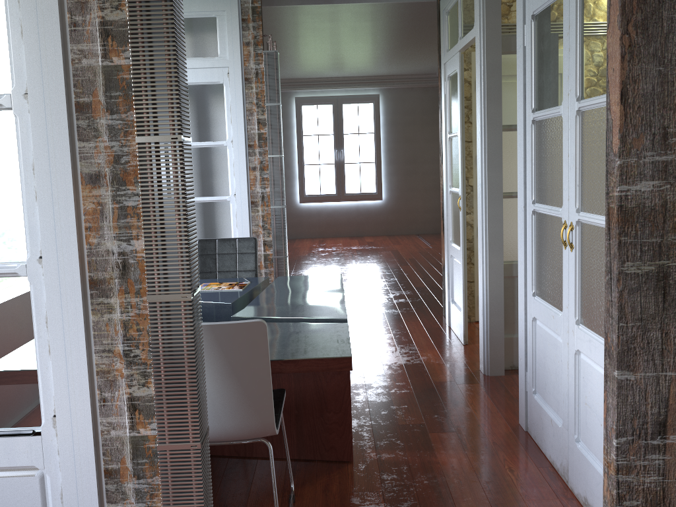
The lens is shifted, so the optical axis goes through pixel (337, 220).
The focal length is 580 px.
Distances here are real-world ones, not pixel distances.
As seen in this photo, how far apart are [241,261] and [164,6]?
278 cm

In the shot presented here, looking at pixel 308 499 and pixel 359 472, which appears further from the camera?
pixel 359 472

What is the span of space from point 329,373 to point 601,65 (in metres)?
1.73

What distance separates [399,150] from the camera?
1112 centimetres

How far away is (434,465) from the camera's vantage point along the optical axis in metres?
2.71

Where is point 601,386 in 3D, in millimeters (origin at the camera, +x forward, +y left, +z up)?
(2165, -977, -614)

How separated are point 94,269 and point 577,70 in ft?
6.12

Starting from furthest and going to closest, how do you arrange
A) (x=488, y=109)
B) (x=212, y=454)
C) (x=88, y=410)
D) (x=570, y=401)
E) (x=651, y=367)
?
(x=488, y=109)
(x=212, y=454)
(x=570, y=401)
(x=88, y=410)
(x=651, y=367)

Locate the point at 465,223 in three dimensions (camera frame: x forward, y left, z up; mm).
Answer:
(4363, -949, -20)

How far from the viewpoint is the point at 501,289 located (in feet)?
12.3

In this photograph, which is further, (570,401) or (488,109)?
(488,109)

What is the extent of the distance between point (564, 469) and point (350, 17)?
5.18 metres

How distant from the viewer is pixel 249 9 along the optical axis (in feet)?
14.7

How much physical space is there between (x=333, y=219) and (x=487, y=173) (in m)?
7.63

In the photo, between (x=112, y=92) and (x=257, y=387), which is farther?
(x=257, y=387)

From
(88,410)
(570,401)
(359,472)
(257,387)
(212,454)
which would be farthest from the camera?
(212,454)

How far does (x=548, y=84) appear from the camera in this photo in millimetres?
2579

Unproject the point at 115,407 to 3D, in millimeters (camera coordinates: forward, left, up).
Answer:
(1530, 583, -489)

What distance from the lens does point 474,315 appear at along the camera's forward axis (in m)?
5.06

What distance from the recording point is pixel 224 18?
4.48m

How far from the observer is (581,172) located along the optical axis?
228 cm

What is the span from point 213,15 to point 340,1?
117 centimetres

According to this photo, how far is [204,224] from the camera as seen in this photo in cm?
498
